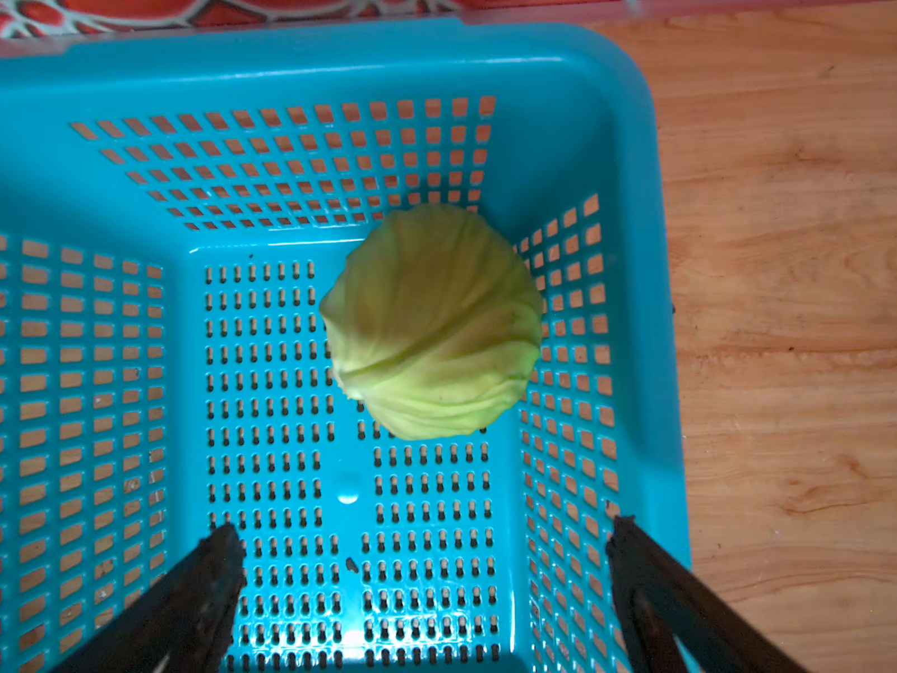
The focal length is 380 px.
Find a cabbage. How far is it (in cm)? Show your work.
Location: (429, 309)
Endpoints: (355, 249), (515, 402)
Span in the image = √((515 − 355)² + (402 − 249)²) = 221 px
Actual span ≈ 9.1 cm
Distance = focal length × actual span ÷ span in the image = 380 × 9.1 ÷ 221 = 15.6 cm
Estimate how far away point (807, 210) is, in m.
0.228
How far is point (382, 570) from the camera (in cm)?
22.4
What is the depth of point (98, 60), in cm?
13.3
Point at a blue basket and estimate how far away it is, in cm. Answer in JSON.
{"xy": [145, 192], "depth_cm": 18.5}
